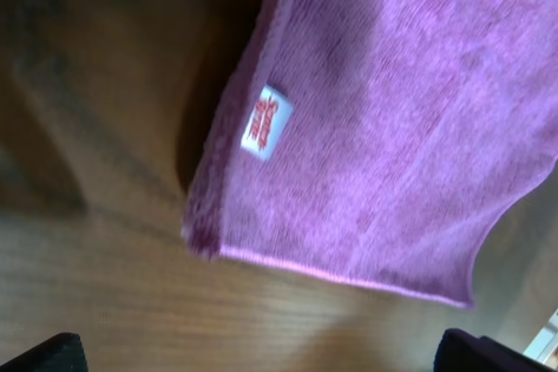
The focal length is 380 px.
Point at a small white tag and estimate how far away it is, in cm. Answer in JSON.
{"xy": [271, 111], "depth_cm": 12.9}
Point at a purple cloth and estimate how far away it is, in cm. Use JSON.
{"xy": [445, 92], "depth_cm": 18.9}
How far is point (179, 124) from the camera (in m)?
0.123
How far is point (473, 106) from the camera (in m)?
0.214
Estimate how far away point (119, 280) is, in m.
0.139
